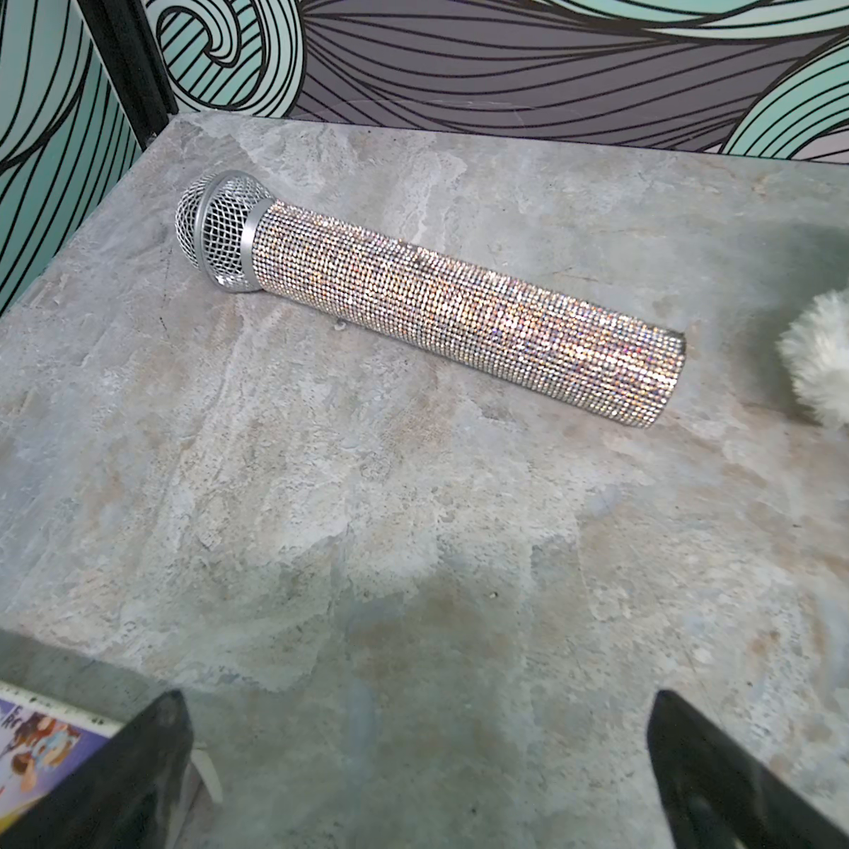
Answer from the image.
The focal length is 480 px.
<question>How far from the tips of my gripper is the rhinestone-covered microphone near (433, 308) (m)?</question>
<answer>0.145</answer>
